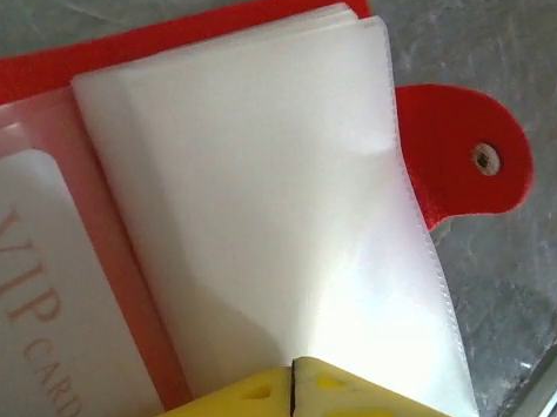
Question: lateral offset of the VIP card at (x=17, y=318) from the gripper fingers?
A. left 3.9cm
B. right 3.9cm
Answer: A. left 3.9cm

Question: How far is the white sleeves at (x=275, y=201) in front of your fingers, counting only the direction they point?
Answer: 0.9cm

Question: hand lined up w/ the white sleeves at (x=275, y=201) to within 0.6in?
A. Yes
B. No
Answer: B. No

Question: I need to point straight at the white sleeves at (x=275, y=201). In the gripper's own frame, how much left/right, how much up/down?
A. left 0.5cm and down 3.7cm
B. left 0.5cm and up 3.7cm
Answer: B. left 0.5cm and up 3.7cm

